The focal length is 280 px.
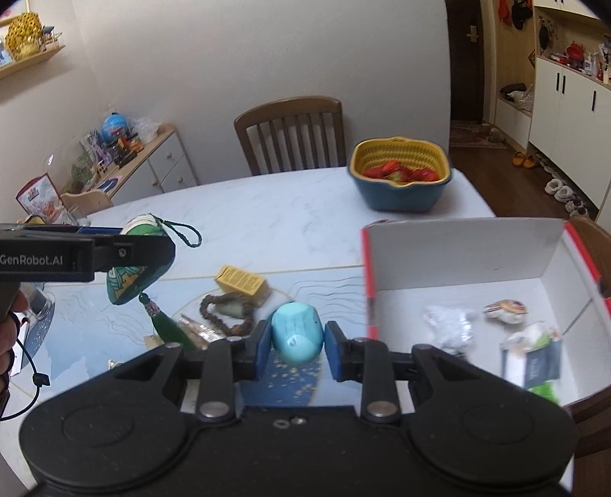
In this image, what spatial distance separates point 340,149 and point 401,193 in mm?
833

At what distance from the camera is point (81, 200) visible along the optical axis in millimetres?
749

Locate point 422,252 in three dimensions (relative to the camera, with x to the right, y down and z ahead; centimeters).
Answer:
(14.3, -1.0, 31.1)

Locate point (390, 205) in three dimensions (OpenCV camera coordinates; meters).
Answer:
(0.150, -0.091, 0.449)

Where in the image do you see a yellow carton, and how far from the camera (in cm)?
(242, 283), 38.0 cm

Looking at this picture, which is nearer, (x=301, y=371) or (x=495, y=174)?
(x=301, y=371)

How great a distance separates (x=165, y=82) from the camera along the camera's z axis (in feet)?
3.291

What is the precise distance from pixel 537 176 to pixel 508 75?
3.791 ft

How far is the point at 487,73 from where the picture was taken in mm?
1930

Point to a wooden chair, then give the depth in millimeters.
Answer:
(291, 133), 1174 millimeters

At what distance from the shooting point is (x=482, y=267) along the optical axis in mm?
314

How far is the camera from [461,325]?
28.1 centimetres

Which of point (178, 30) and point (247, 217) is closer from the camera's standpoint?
point (247, 217)

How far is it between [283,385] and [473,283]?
0.918 ft

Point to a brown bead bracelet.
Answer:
[225, 317]

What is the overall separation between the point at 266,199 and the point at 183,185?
34.53 inches

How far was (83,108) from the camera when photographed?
0.889m

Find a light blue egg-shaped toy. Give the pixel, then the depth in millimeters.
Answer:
(296, 337), 127 millimeters

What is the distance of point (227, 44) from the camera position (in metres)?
0.900

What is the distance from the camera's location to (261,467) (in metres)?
0.041

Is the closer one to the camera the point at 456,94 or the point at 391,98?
the point at 391,98
